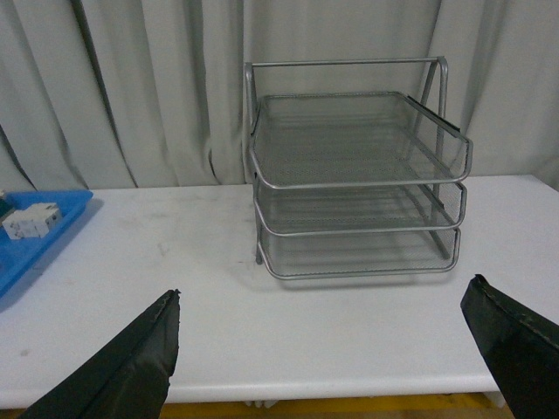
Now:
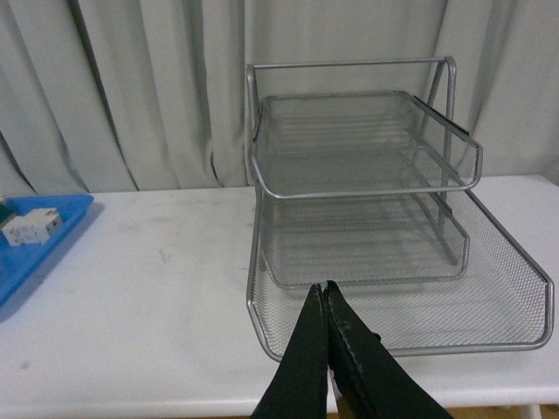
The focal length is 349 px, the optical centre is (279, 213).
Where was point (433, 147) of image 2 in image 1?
[426, 145]
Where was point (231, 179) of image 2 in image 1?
[228, 176]
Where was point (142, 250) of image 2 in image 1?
[141, 243]
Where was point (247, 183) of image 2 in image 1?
[245, 181]
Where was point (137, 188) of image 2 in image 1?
[136, 185]
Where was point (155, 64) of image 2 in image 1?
[155, 62]
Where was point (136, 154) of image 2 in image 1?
[135, 151]
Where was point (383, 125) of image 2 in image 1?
[378, 124]
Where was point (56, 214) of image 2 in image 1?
[56, 208]
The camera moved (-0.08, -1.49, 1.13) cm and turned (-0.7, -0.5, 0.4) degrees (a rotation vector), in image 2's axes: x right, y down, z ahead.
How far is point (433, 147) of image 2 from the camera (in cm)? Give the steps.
Same point in image 1: (426, 145)
Lens distortion: small
Without the rotation = (426, 145) rotated by (0.7, 0.5, -0.4) degrees = (429, 139)
Disparity in y = 139 - 147 = -8 px, too small to triangulate
Depth by eye ~ 52.6 cm
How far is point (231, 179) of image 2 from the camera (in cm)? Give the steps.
Same point in image 1: (228, 176)
Lens distortion: small
Without the rotation = (228, 176) rotated by (0.7, 0.5, -0.4) degrees = (231, 172)
Disparity in y = 172 - 179 = -7 px, too small to triangulate
Depth by eye ~ 72.7 cm
